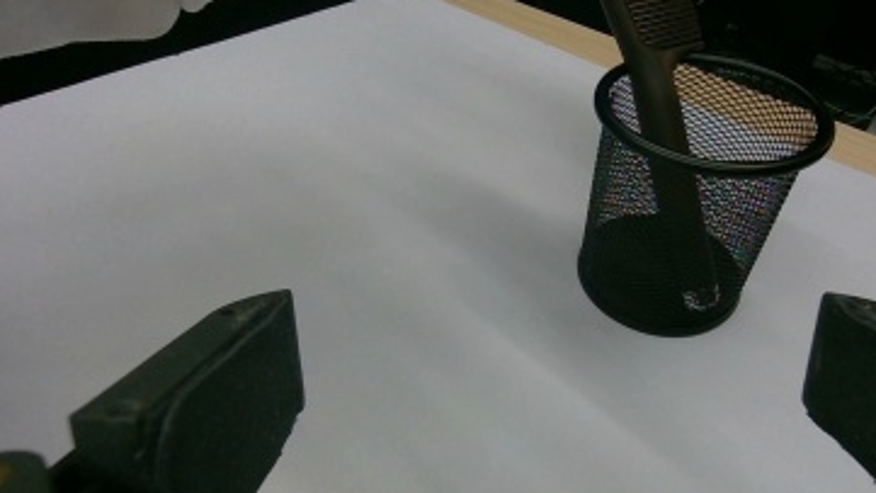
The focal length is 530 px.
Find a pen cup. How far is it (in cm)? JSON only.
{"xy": [755, 120], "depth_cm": 22.8}
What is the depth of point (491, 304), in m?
0.26
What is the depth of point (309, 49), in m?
0.45
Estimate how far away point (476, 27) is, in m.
0.48
